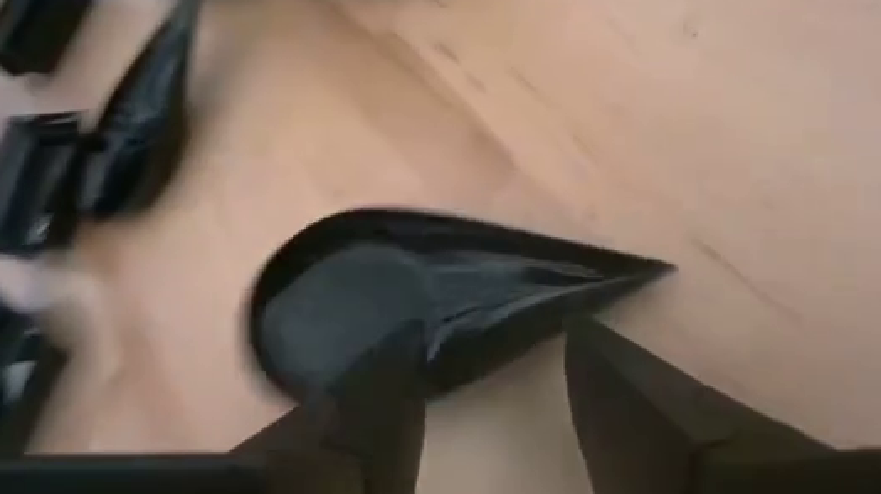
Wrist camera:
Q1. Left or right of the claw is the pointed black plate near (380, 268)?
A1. Easy: left.

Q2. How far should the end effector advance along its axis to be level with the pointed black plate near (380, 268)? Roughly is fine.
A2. Estimated 2cm.

